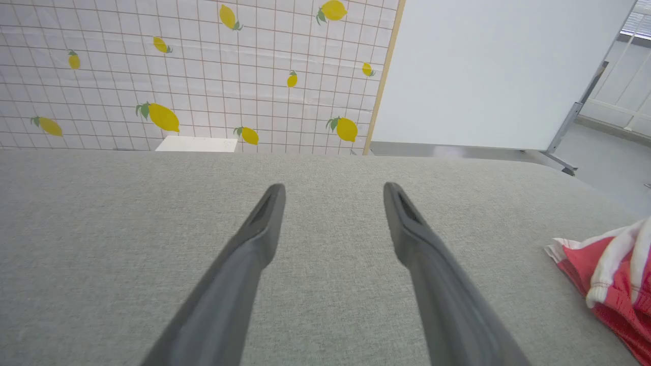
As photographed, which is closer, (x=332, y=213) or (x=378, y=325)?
(x=378, y=325)

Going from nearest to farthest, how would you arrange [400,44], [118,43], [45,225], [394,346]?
[394,346]
[45,225]
[118,43]
[400,44]

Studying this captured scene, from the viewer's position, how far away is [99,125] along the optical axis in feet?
2.253

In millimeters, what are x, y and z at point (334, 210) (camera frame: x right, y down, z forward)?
(10, 37, 255)

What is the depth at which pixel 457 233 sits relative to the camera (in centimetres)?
25.7

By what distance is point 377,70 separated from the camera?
72.8cm

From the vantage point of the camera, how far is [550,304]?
201 millimetres

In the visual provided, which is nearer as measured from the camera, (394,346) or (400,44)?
(394,346)

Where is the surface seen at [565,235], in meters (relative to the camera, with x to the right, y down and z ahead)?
(0.288, 0.073, 0.288)

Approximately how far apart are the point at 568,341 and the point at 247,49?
75.5 centimetres

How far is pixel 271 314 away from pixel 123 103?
0.774m

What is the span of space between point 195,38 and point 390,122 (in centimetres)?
73.1

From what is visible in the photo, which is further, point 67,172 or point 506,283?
point 67,172

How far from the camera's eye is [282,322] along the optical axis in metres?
0.157

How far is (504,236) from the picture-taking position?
0.870ft

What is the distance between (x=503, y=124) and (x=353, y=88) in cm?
83.5

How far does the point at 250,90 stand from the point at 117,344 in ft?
2.186

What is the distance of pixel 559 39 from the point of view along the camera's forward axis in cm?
96.0

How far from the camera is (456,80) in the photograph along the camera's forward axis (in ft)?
3.211

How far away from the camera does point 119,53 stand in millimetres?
601

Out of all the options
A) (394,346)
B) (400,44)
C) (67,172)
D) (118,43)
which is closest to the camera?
(394,346)

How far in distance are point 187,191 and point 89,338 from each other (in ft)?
0.455

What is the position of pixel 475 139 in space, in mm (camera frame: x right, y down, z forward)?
(698, -163, 1151)
